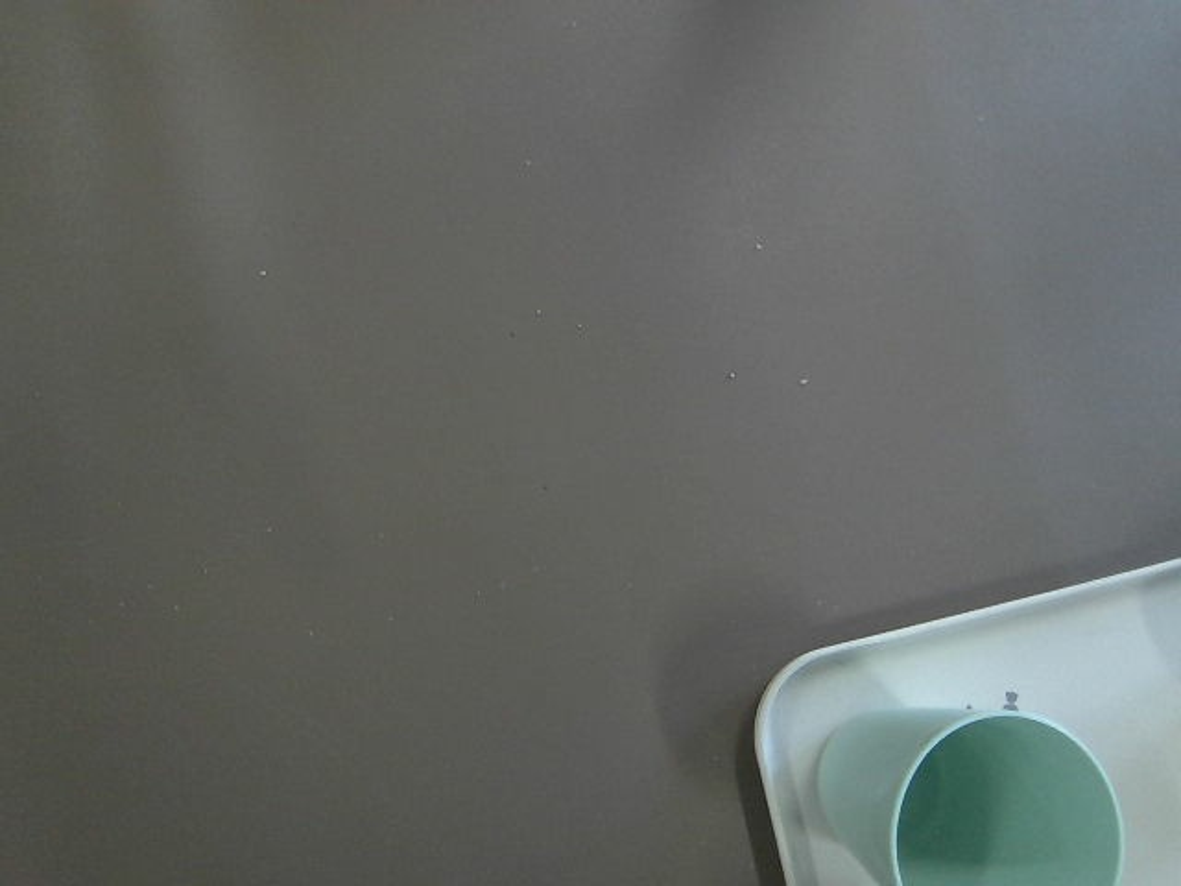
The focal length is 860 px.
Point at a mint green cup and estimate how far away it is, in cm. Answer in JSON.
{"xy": [945, 798], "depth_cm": 33.7}
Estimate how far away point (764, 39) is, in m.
0.39
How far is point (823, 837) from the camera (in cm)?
33.3
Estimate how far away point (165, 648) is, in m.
0.31
